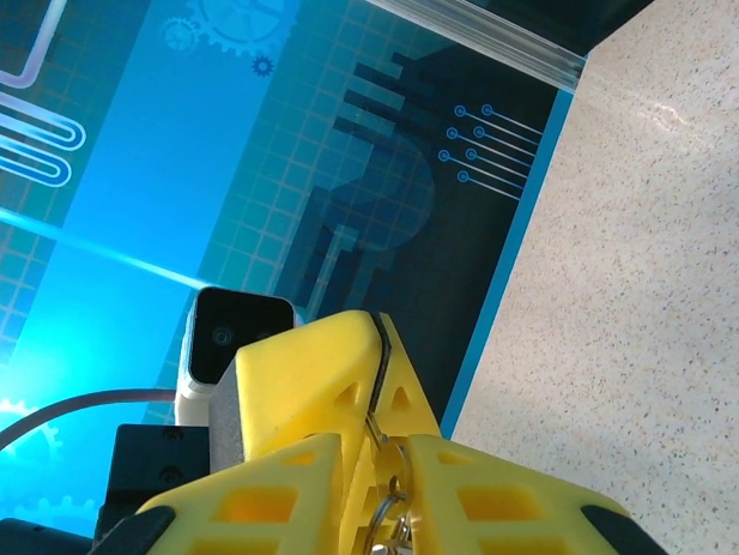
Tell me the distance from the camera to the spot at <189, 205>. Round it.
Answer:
26 inches
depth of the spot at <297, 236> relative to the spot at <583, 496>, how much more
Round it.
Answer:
24 inches
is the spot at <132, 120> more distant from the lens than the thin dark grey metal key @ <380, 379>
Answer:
Yes
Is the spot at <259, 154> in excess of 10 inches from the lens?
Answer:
Yes
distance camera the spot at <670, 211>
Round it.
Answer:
15 inches
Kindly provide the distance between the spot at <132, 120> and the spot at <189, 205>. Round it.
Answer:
6 inches
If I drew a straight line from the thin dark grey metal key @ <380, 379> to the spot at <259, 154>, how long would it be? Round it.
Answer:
25 inches
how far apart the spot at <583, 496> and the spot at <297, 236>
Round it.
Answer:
25 inches
